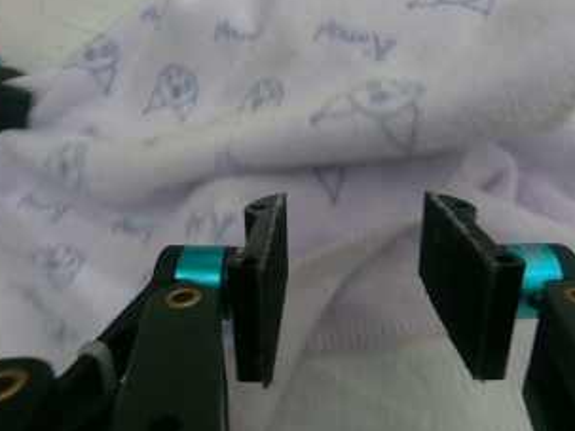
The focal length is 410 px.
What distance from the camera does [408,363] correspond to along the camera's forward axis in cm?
12.7

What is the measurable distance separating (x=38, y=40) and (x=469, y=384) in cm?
31.6

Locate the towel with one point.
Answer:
[367,107]

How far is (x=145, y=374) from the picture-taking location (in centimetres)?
5.5

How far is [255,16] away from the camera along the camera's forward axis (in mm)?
172

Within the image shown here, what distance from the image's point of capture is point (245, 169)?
0.148 meters

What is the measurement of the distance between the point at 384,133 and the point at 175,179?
81 millimetres

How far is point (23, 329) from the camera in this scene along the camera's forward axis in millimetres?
145

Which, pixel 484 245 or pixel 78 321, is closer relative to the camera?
pixel 484 245

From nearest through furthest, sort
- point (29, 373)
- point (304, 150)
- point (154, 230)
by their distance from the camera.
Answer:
point (29, 373)
point (304, 150)
point (154, 230)

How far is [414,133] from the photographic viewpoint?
0.379ft

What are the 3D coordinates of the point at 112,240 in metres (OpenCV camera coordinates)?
(-0.069, 0.010, 0.169)

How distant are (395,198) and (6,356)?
136mm

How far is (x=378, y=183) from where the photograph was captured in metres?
0.135

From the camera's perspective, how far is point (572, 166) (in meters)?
0.148

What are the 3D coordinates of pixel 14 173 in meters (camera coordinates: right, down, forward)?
(-0.123, -0.019, 0.192)

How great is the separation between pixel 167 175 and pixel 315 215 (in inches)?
2.31

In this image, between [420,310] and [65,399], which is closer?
[65,399]
